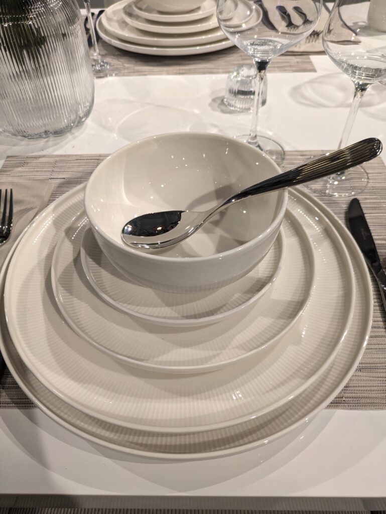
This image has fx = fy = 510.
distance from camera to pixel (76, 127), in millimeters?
553 millimeters
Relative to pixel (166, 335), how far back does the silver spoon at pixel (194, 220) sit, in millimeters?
59 millimeters
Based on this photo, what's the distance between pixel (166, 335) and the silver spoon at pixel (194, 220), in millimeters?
96 millimeters
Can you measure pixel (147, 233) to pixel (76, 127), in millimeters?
241 millimeters
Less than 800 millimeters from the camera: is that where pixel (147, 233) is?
Yes
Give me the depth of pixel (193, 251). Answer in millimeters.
367 millimeters
